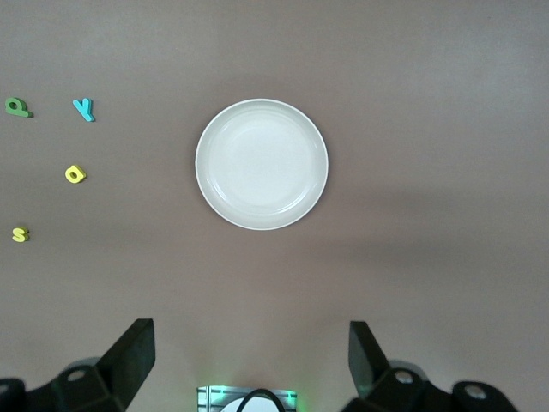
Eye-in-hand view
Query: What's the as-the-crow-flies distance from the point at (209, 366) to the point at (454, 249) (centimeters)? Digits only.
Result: 49.7
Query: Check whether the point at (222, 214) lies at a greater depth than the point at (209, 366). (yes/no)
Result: No.
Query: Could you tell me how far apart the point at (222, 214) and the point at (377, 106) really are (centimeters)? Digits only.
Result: 28.7
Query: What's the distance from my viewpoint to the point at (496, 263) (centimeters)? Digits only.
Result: 56.9
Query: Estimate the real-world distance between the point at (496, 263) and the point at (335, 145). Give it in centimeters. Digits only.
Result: 35.2
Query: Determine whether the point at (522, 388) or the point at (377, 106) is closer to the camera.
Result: point at (377, 106)
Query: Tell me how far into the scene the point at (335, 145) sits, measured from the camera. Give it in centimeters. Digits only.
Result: 51.0
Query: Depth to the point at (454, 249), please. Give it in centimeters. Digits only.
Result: 56.1
